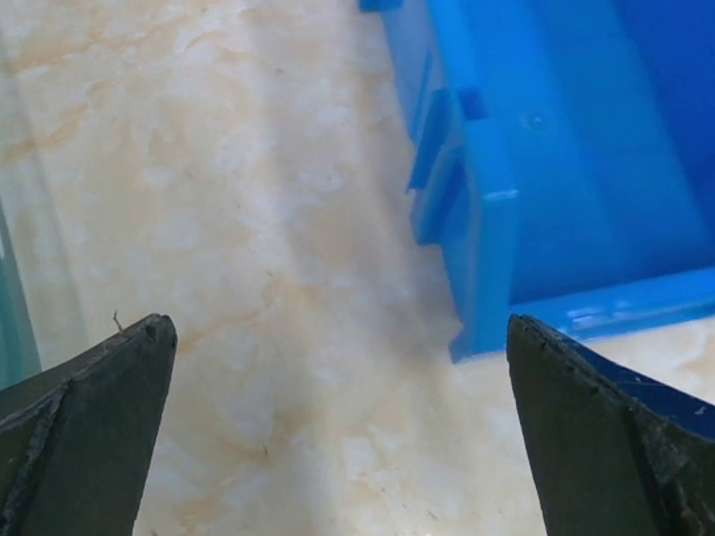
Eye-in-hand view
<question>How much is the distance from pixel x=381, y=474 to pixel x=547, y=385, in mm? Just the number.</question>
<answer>141</answer>
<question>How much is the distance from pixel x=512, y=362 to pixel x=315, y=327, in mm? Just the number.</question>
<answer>128</answer>
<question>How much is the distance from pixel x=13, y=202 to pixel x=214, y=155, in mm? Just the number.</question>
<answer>100</answer>
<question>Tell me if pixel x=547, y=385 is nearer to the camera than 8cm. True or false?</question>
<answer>false</answer>
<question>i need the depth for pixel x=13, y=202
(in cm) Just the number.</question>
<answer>27.4</answer>
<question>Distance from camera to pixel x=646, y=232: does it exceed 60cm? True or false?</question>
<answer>false</answer>
